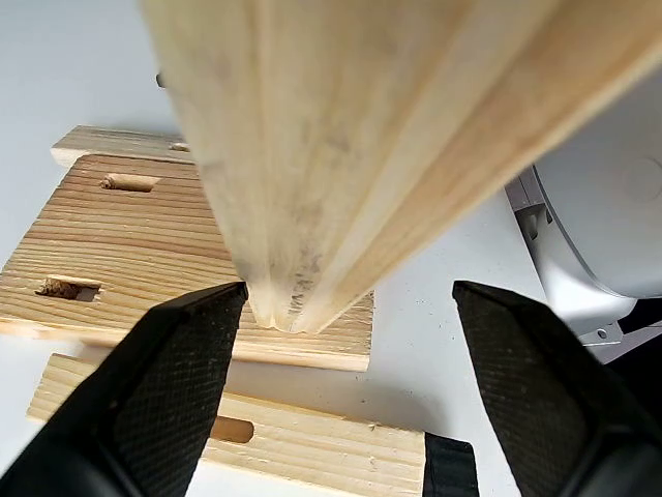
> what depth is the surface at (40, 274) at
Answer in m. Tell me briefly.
Looking through the camera, the surface at (40, 274) is about 0.20 m away.
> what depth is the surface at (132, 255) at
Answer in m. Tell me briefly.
Looking through the camera, the surface at (132, 255) is about 0.21 m away.
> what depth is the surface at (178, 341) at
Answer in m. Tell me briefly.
Looking through the camera, the surface at (178, 341) is about 0.06 m away.
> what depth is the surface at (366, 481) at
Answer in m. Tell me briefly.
Looking through the camera, the surface at (366, 481) is about 0.15 m away.
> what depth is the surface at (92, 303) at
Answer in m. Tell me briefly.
Looking through the camera, the surface at (92, 303) is about 0.19 m away.
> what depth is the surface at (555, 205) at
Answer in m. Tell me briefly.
Looking through the camera, the surface at (555, 205) is about 0.22 m away.
